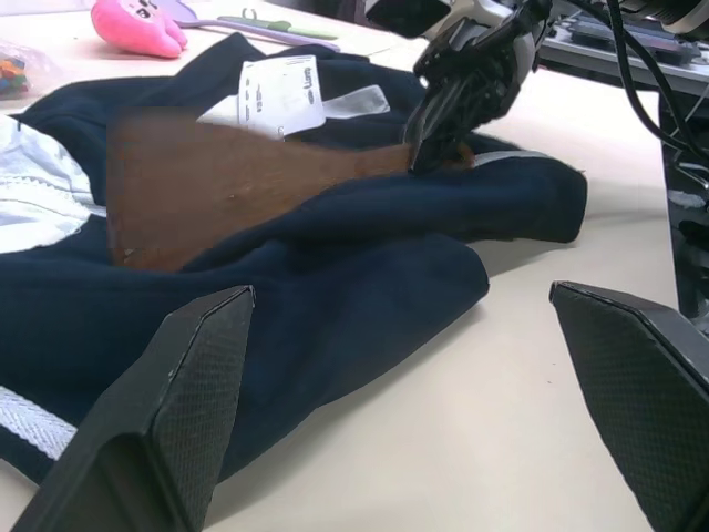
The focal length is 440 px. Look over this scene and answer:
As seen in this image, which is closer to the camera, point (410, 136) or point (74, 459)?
point (74, 459)

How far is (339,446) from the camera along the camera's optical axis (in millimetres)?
153

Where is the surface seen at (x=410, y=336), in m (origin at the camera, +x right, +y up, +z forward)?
(0.022, -0.027, 0.175)

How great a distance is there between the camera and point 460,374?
0.627ft

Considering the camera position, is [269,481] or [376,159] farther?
[376,159]

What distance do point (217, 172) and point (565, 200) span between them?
21.1 cm

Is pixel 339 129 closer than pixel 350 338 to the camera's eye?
No

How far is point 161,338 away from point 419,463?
115 millimetres

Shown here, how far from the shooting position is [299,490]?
139mm

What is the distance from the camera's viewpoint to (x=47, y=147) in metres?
0.224

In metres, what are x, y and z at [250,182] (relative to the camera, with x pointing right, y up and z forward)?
(-0.053, 0.044, 0.225)

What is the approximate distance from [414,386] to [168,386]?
0.136 metres

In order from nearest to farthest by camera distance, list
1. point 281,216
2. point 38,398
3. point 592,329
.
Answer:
point 592,329 → point 38,398 → point 281,216

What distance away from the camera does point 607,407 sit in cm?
7.9

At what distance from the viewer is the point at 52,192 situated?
0.684 ft

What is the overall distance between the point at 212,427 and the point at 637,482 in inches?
2.81

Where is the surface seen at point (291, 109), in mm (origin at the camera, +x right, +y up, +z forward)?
(-40, 103, 281)

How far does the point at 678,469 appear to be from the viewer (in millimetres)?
62

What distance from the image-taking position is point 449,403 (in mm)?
177

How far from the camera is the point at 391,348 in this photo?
0.168 m

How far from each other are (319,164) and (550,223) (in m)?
0.149

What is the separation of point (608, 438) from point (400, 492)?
0.276 feet

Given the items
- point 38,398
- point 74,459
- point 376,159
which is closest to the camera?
point 74,459
